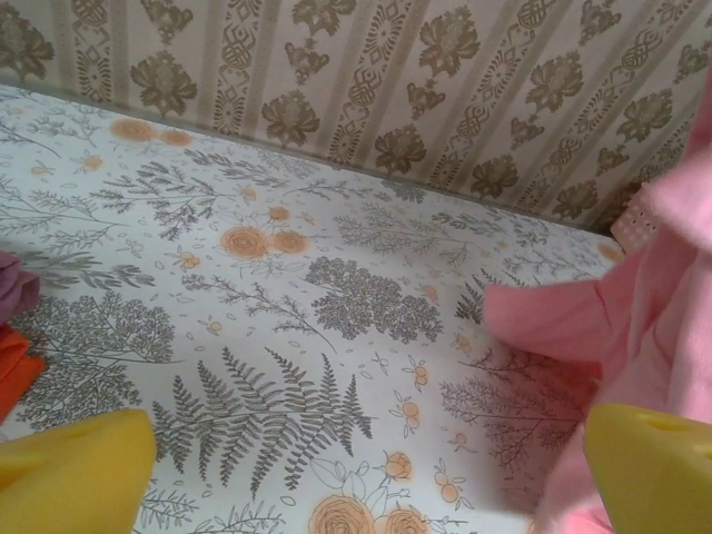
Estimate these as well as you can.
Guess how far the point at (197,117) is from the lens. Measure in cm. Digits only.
50.2
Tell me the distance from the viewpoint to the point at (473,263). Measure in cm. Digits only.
47.7
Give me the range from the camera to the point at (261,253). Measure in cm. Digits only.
38.1
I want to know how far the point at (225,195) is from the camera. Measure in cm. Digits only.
41.6
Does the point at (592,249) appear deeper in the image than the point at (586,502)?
yes
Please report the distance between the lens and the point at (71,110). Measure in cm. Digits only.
42.4
